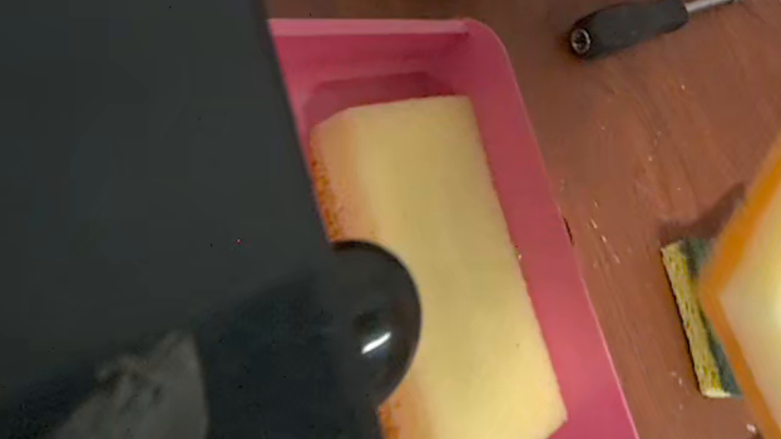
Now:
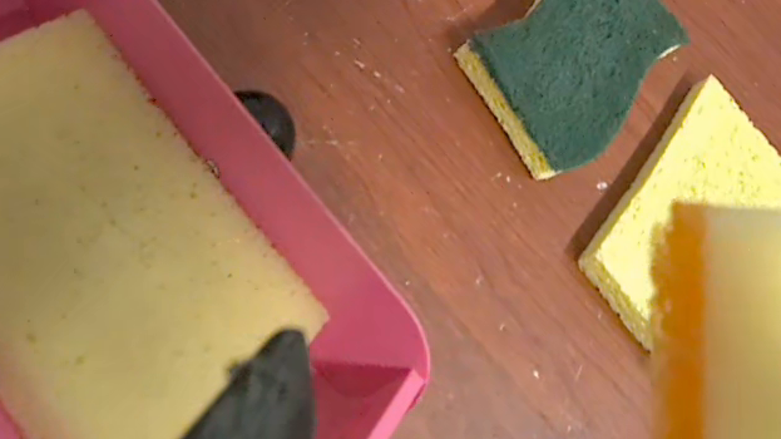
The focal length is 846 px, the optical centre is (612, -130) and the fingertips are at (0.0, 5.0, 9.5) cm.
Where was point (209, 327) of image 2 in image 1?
[503, 379]
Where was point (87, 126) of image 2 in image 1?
[457, 184]
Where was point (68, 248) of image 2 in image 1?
[441, 269]
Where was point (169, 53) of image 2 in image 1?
[518, 152]
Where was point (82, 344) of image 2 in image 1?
[440, 344]
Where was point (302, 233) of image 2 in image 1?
[566, 334]
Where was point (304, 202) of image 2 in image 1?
[578, 304]
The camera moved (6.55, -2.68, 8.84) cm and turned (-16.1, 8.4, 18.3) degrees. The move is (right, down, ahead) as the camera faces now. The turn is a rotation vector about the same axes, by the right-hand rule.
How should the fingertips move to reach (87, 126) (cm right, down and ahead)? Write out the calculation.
In image 1: (457, 184)
Lens distortion: small
Without the rotation = (457, 184) rotated by (16.1, -8.4, -18.3) degrees = (408, -8)
Disparity in x = 408 - 87 = 321 px
Pixels from centre = 408 - 612 = -204 px
Depth = (focal length × move right - pixels from centre × move ahead) / disparity = (846 × 6.55 - (-204) × 8.84) / 321 = (5541.3 - (-1803.36)) / 321 = 7344.66 / 321 = 22.9 cm
Right of the camera ≈ -14.2 cm
Down from the camera ≈ 6.5 cm
Offset = (right, down, depth) - fingertips = (-14.2, 6.5, 22.9) - (0.0, 5.0, 9.5) = (-14.2, 1.5, 13.4) cm
Between the fingers? no
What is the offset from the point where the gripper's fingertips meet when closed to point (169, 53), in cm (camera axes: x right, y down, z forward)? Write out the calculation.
In image 1: (518, 152)
Lens distortion: small
Without the rotation = (518, 152) rotated by (16.1, -8.4, -18.3) degrees = (454, -55)
Disparity in x = 454 - 169 = 285 px
Pixels from centre = 454 - 612 = -158 px
Depth = (focal length × move right - pixels from centre × move ahead) / disparity = (846 × 6.55 - (-158) × 8.84) / 285 = (5541.3 - (-1396.72)) / 285 = 6938.02 / 285 = 24.3 cm
Right of the camera ≈ -12.7 cm
Down from the camera ≈ 4.9 cm
Offset = (right, down, depth) - fingertips = (-12.7, 4.9, 24.3) - (0.0, 5.0, 9.5) = (-12.7, -0.1, 14.8) cm
Between the fingers? no
